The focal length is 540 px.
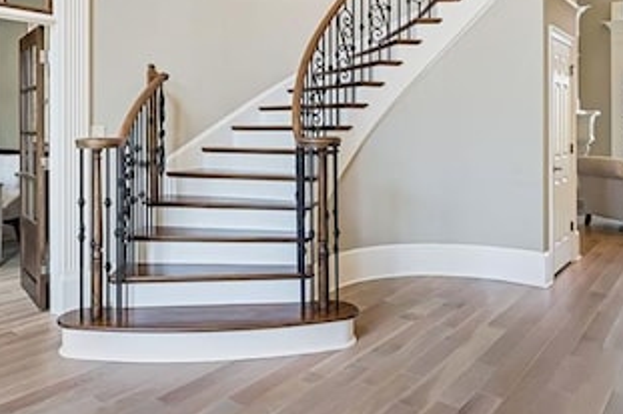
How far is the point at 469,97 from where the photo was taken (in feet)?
15.3

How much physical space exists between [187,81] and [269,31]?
1118mm

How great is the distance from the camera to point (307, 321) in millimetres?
3232

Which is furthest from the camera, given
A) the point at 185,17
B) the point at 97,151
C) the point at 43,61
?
the point at 185,17

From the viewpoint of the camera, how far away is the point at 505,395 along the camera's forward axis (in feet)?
9.22

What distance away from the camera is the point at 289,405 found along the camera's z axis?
2674 mm

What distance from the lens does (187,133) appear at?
4523 mm

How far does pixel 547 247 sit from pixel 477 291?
0.75 meters

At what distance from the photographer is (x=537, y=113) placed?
4.46 meters

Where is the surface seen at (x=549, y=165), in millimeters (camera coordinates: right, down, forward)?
(1991, -387, 4662)

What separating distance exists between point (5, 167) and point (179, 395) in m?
4.51

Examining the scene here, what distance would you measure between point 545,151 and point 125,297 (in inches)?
136

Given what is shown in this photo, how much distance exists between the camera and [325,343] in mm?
3280

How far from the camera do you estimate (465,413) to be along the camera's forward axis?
104 inches

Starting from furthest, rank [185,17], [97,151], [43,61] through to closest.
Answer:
[185,17], [43,61], [97,151]

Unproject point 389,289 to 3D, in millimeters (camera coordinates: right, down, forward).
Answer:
(604, 612, 4474)

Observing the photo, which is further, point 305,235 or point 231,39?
point 231,39

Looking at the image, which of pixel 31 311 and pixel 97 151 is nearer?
pixel 97 151

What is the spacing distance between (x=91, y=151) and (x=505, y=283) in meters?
3.41

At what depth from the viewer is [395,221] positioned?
4.87m

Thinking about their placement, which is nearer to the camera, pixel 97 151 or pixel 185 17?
pixel 97 151

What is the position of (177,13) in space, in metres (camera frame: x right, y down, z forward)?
(-1.11, -1.60, 4.20)

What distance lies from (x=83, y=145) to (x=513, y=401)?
258cm
